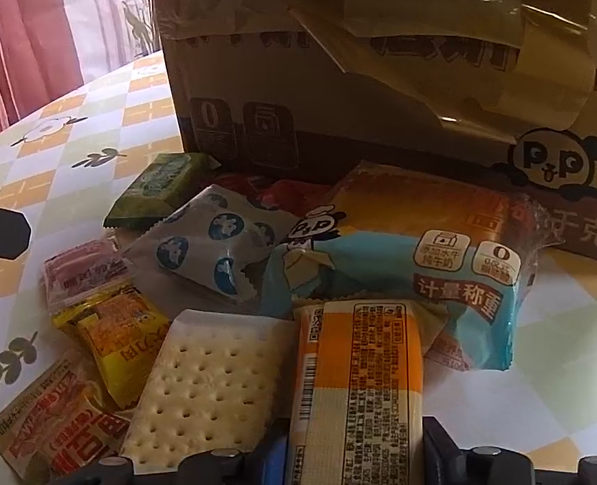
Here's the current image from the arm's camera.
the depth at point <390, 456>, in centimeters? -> 11.3 centimeters.
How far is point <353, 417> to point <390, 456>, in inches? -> 0.6 inches.
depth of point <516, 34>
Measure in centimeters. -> 18.5 centimeters.
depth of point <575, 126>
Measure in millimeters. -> 194 millimeters.
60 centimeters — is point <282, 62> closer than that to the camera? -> Yes.
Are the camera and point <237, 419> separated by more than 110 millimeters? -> Yes.
